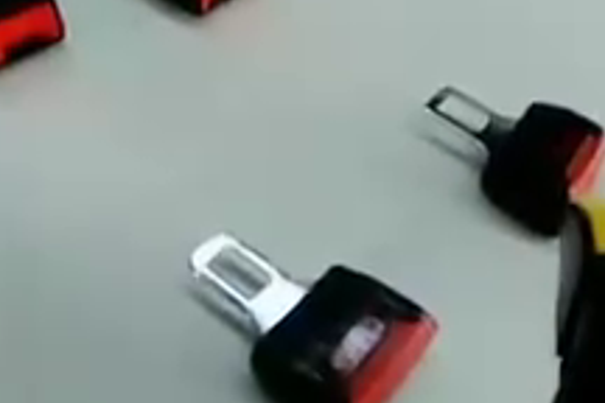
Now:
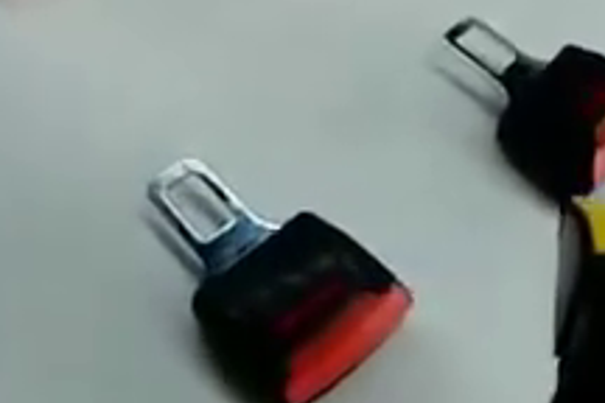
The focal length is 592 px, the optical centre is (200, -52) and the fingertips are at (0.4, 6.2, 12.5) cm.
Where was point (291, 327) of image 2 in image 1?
[341, 363]
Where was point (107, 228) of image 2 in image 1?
[150, 302]
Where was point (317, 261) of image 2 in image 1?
[355, 304]
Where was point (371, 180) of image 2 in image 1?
[380, 233]
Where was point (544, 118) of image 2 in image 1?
[520, 167]
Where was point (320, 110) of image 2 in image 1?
[326, 178]
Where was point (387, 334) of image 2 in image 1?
[420, 359]
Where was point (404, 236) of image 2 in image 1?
[415, 278]
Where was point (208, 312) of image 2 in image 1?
[264, 362]
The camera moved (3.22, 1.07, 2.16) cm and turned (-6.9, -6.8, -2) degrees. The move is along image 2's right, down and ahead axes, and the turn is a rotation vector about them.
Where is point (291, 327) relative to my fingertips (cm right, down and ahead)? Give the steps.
Match in image 1: (341, 363)
Lens distortion: too large to triangulate
Depth by eye ≈ 12.6 cm
Right of the camera ≈ 2.3 cm
Down from the camera ≈ 9.6 cm
Offset = (right, down, depth) - fingertips = (2.3, 9.6, 12.6) - (0.4, 6.2, 12.5) = (1.9, 3.4, 0.1) cm
Between the fingers? no
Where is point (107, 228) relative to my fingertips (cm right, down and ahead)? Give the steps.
Match in image 1: (150, 302)
Lens distortion: large, but it has little effect on this depth
Without the rotation = (150, 302) rotated by (6.9, 6.8, 2) degrees = (211, 210)
Shift in x = 211 - 107 = 104 px
Pixels from centre = 211 - 200 = 11 px
Depth = (focal length · move right - pixels from centre · move ahead) / shift = (592 · 3.22 - 11 · 2.16) / 104 = (1906.24 - 23.76) / 104 = 1882.48 / 104 = 18.1 cm
Right of the camera ≈ -3.1 cm
Down from the camera ≈ 9.3 cm
Offset = (right, down, depth) - fingertips = (-3.1, 9.3, 18.1) - (0.4, 6.2, 12.5) = (-3.5, 3.1, 5.6) cm
Between the fingers? no
